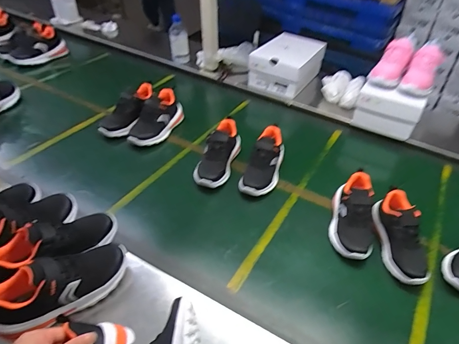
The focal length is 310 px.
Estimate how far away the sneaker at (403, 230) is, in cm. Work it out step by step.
Edges: (391, 189), (413, 285)
True size across the line of sight: about 21.8 cm
Size in pixels = sqrt((413 - 391)^2 + (285 - 189)^2) = 98 px
Distance from the camera = focal length * true size / size in pixels = 310 * 21.8 / 98 = 69.0 cm
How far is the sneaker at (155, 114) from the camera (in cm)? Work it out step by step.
Edges: (174, 91), (128, 142)
True size across the line of sight: about 20.9 cm
Size in pixels = sqrt((174 - 128)^2 + (142 - 91)^2) = 69 px
Distance from the camera = focal length * true size / size in pixels = 310 * 20.9 / 69 = 93.9 cm
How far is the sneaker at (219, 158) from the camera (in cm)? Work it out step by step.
Edges: (234, 120), (205, 188)
True size across the line of sight: about 20.4 cm
Size in pixels = sqrt((234 - 205)^2 + (188 - 120)^2) = 74 px
Distance from the camera = focal length * true size / size in pixels = 310 * 20.4 / 74 = 85.5 cm
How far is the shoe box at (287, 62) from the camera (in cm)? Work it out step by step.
Edges: (249, 53), (317, 75)
True size across the line of sight: about 27.8 cm
Size in pixels = sqrt((317 - 249)^2 + (75 - 53)^2) = 71 px
Distance from the camera = focal length * true size / size in pixels = 310 * 27.8 / 71 = 121.4 cm
